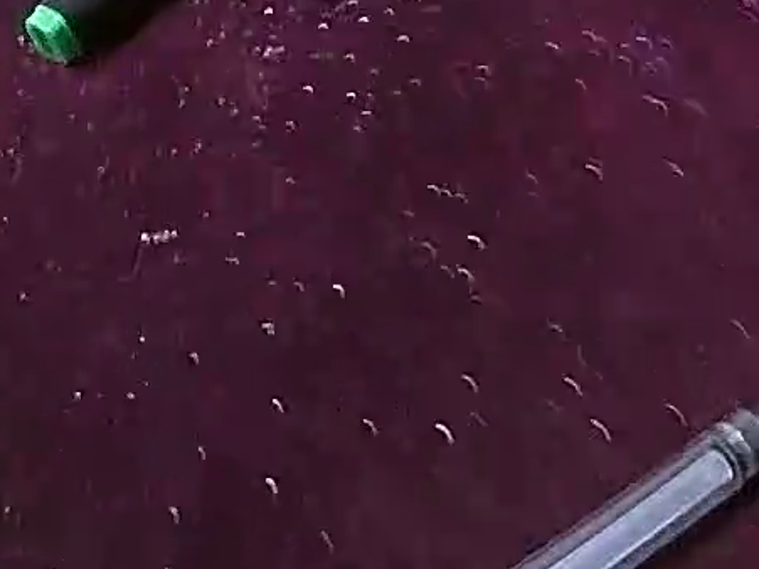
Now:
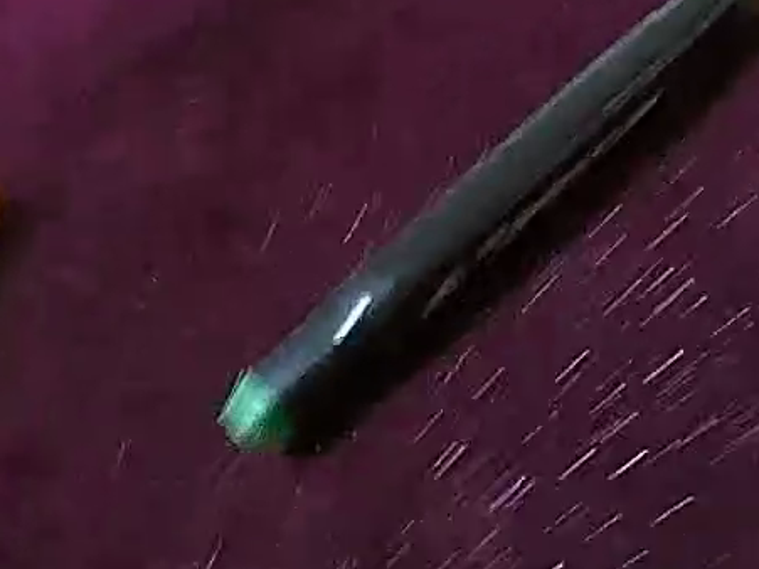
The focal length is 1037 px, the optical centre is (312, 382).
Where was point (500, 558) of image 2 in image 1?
[269, 84]
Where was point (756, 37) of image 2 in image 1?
out of view
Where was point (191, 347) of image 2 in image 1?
out of view
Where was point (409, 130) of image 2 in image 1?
out of view
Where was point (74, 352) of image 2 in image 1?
out of view
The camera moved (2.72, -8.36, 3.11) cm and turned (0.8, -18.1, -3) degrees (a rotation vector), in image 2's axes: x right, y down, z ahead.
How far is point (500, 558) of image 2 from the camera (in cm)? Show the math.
Match in image 1: (269, 84)
Lens distortion: too large to triangulate
Estimated depth ≈ 16.3 cm
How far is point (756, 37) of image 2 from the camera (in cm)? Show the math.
Match in image 1: out of view, so can't triangulate
Estimated depth ≈ 20.5 cm
